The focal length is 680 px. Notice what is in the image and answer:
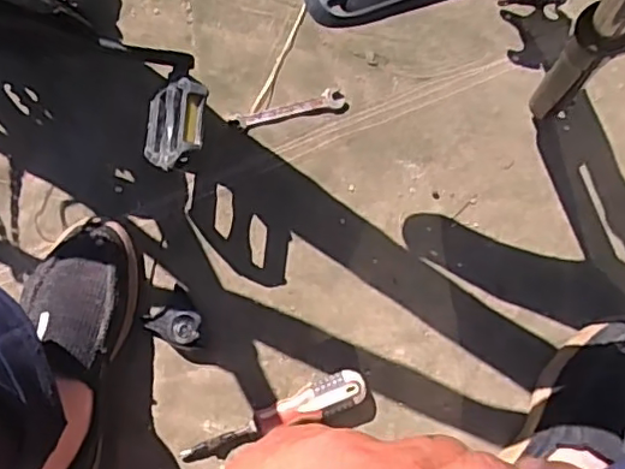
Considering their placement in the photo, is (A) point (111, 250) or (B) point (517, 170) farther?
(B) point (517, 170)

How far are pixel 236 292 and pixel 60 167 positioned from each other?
0.216m

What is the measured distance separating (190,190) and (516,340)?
37.1 cm

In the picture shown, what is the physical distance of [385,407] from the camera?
2.307ft

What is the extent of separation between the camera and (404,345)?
0.706 metres

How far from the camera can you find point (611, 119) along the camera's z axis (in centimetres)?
75.2

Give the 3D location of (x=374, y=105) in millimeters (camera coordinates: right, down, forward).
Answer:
(63, -133, 713)

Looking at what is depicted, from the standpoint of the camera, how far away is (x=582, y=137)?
742 mm

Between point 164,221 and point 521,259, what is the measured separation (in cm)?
37.1

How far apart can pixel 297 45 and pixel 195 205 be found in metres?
0.193

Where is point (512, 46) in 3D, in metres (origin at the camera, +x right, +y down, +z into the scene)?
(0.207, -0.196, 0.738)

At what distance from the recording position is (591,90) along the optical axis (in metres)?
0.751

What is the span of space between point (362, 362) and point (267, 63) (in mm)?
319

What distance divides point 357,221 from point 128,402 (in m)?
0.293

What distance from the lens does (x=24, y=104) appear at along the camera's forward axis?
0.647 metres

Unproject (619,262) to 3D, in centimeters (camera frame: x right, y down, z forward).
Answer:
(32.1, 3.0, 75.3)

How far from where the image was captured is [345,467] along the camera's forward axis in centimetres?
23.1

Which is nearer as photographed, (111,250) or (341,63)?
(111,250)

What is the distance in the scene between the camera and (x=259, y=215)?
689 millimetres

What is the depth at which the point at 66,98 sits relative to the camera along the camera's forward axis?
654 mm
